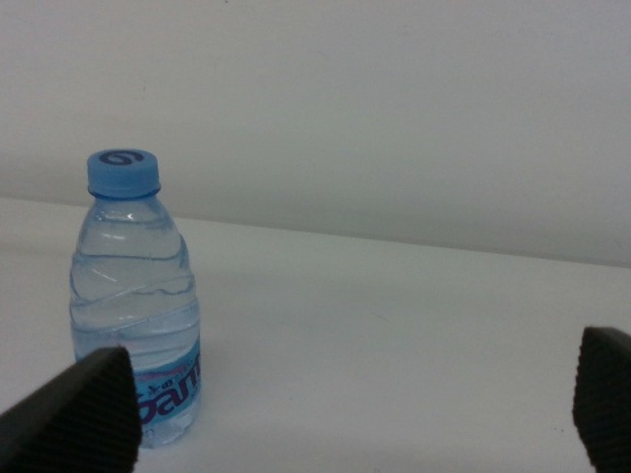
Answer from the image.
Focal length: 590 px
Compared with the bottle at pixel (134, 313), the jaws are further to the right in the image.
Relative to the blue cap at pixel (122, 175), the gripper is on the right.
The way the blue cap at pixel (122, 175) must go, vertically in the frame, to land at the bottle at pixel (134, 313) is down.
